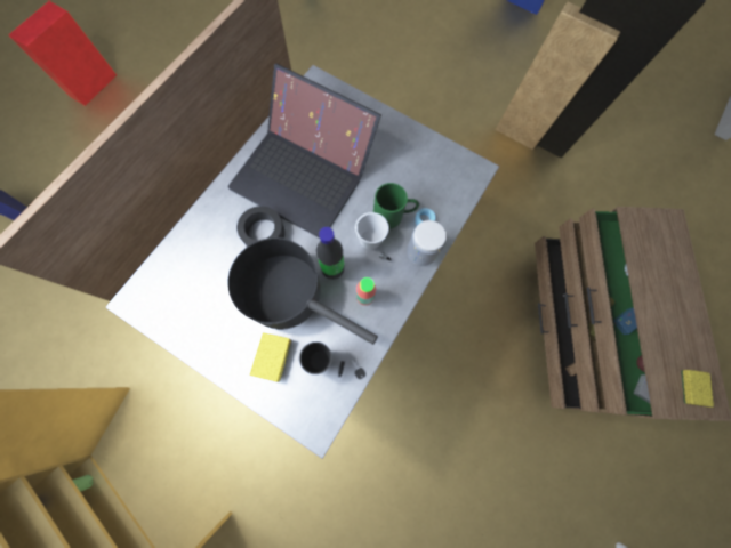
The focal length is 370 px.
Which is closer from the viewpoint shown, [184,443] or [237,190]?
[237,190]

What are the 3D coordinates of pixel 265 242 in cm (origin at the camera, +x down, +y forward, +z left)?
(-7.3, 87.2, 23.3)

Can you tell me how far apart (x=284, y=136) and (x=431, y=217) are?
463mm

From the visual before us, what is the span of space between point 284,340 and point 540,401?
139.6cm

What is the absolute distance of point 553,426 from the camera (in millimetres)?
1711

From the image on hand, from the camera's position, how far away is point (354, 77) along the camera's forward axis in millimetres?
2225

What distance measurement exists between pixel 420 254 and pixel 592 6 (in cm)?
132.7

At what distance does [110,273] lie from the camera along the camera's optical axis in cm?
101.9

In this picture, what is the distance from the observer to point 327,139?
99.3cm

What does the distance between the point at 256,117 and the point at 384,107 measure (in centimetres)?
42.3

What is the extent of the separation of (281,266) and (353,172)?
1.050 ft

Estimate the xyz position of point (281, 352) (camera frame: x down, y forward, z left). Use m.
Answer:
(0.181, 0.865, 0.194)

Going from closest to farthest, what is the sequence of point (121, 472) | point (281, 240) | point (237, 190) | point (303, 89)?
point (281, 240), point (303, 89), point (237, 190), point (121, 472)

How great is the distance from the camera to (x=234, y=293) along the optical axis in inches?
33.86

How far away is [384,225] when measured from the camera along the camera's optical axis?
934 millimetres

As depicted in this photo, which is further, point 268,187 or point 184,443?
point 184,443

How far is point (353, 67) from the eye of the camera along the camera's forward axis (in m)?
2.243

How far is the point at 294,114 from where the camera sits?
0.990m

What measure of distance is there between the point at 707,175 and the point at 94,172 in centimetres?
284.7

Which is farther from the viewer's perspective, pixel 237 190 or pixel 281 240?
pixel 237 190

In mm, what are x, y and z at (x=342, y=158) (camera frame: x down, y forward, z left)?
(-312, 1007, 63)

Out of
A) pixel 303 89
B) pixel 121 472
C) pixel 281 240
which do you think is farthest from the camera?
pixel 121 472

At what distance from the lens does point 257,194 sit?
1.002 metres
